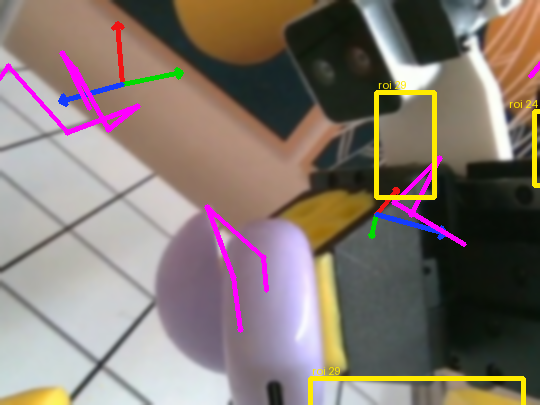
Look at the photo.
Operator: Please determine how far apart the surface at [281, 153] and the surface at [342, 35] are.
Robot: about 20.3 in
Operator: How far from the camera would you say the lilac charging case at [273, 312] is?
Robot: about 4.1 in
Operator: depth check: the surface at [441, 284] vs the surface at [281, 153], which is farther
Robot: the surface at [281, 153]
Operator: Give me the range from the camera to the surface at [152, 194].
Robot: about 24.0 in
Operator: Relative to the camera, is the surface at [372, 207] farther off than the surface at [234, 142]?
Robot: nope
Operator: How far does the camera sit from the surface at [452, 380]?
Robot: about 28.7 in
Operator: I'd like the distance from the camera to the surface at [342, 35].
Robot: about 6.9 in
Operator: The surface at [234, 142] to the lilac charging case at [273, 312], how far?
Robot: about 23.9 in
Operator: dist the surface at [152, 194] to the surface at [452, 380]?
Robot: about 18.4 in
